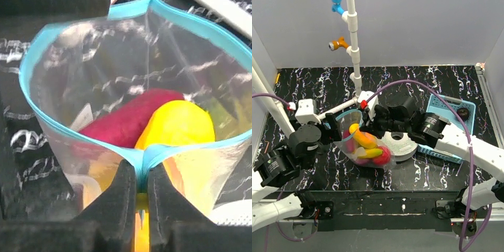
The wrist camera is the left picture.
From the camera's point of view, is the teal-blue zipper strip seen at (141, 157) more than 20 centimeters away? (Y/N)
N

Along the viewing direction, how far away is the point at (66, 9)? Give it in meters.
0.128 meters or so.

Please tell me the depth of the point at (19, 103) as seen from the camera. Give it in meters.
I'd say 0.450 meters.

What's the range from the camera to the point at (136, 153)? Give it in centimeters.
I'd estimate 13.7 centimeters.

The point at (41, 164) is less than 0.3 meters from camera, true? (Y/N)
N

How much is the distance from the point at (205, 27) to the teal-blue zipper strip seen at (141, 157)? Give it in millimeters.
I get 121 millimeters.

